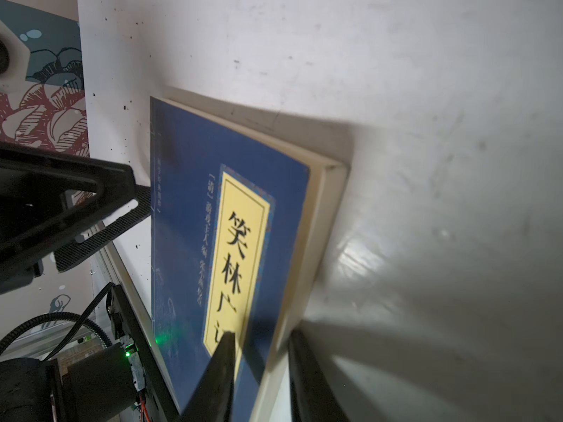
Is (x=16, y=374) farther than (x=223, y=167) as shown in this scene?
Yes

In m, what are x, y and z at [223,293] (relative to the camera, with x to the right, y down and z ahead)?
(-0.026, 0.034, 0.104)

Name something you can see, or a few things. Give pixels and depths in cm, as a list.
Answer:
- cover (188, 219): 12.0 cm

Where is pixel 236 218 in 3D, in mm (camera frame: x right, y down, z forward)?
(-18, 3, 90)

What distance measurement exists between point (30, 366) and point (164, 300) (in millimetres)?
174

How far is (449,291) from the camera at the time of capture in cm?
6.1

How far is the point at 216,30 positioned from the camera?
0.319ft

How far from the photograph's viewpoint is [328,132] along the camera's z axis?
0.073 meters

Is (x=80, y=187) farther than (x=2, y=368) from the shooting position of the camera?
No

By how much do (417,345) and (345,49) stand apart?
77 mm

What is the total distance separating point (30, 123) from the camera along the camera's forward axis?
32.8 centimetres

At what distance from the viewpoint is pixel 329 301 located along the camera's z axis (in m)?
0.084

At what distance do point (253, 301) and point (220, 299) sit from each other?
2.6 centimetres

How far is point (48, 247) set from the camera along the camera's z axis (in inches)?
3.59

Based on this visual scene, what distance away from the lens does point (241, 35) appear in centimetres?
8.8

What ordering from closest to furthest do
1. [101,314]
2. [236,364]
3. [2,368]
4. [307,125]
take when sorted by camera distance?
[307,125], [236,364], [2,368], [101,314]

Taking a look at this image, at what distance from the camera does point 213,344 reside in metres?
0.118

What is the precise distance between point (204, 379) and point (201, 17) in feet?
0.435
